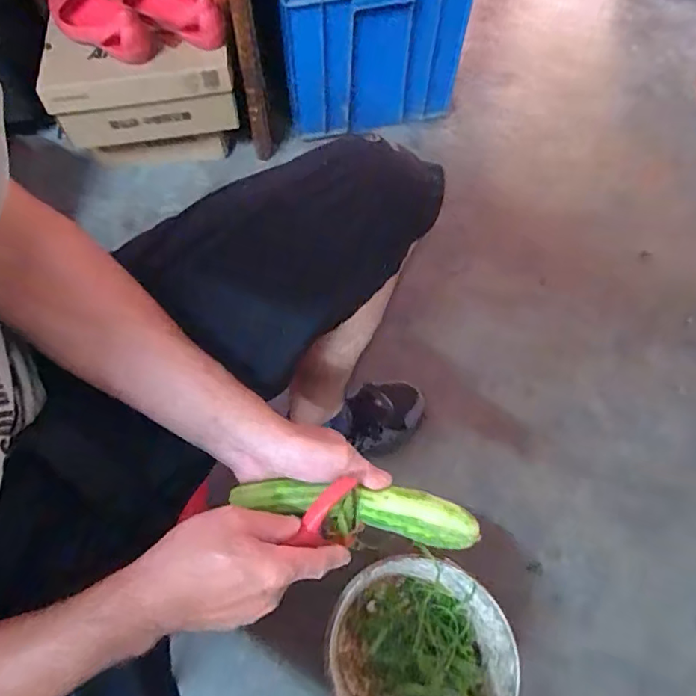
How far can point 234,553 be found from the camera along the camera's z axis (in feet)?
1.08

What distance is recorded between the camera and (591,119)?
51.16 inches

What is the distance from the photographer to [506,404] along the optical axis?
0.89 metres

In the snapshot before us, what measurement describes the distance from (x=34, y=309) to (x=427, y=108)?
1.03 metres

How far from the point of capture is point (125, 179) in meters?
1.14

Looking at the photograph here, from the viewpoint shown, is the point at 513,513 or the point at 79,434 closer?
the point at 79,434

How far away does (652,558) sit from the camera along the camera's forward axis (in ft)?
2.57

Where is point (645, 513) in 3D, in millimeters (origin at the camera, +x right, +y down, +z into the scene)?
(447, 252, 817)

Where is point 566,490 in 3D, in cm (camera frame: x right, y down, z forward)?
(33.2, 22.0, 82.1)

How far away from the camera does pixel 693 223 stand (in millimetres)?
1115

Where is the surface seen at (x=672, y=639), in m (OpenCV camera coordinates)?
(0.442, 0.401, 0.734)

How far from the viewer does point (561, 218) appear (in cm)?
113.2

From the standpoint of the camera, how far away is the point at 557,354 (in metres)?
0.95

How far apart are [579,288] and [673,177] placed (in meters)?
0.40

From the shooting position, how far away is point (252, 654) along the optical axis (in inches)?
28.15

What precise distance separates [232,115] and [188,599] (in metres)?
0.94

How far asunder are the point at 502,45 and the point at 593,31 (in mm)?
249

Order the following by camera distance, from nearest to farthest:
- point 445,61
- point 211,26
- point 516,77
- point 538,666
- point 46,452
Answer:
point 46,452 < point 538,666 < point 211,26 < point 445,61 < point 516,77

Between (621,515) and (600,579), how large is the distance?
4.11 inches

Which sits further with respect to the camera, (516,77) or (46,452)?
(516,77)

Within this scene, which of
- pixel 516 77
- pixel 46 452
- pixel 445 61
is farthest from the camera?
pixel 516 77

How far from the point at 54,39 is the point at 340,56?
535 millimetres

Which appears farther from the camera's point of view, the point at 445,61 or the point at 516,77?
the point at 516,77
